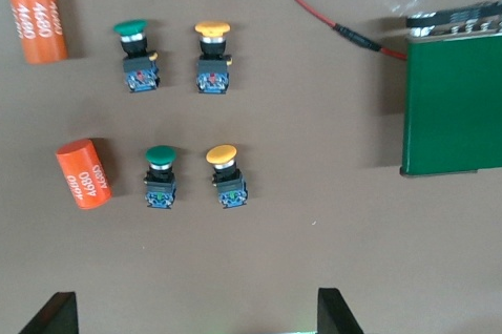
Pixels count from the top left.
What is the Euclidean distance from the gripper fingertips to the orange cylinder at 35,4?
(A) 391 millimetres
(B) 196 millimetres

(A)

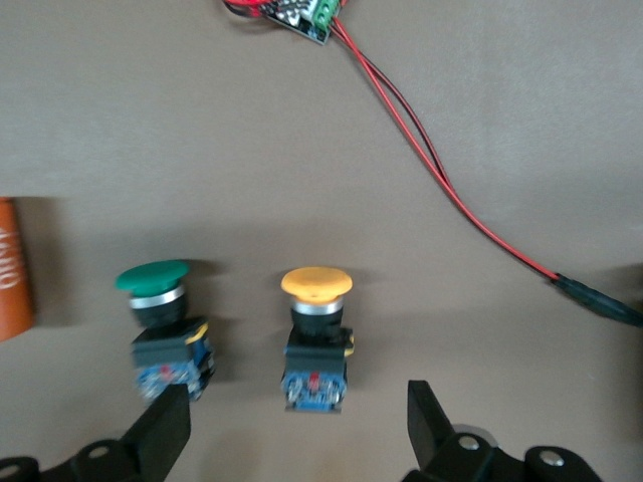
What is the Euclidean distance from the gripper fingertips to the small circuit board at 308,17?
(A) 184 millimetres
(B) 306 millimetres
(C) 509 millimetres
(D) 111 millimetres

(A)

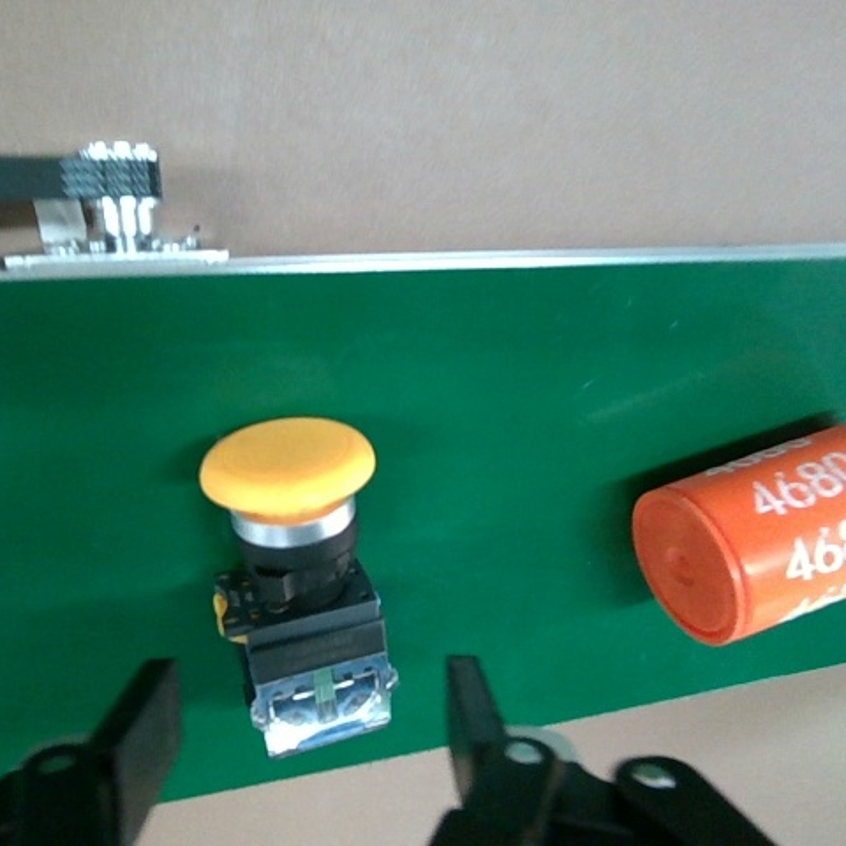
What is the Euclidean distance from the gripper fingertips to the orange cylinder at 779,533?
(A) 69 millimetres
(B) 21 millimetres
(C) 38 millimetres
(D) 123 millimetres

(D)

